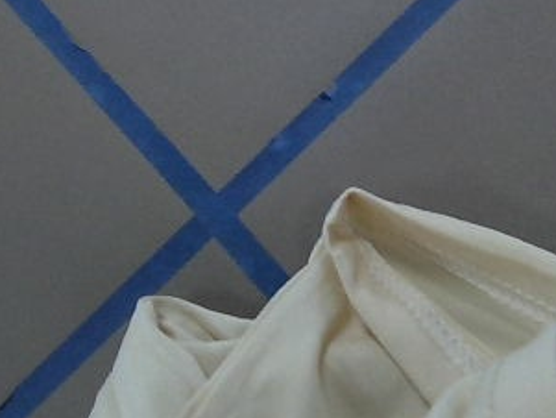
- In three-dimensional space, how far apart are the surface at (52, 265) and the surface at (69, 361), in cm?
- 3.3 cm
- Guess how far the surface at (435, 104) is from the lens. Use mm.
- 265 mm
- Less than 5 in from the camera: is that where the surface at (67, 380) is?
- no
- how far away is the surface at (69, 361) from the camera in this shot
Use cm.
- 28.7 cm
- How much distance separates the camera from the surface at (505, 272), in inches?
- 9.4 in
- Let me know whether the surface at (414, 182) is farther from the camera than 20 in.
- no
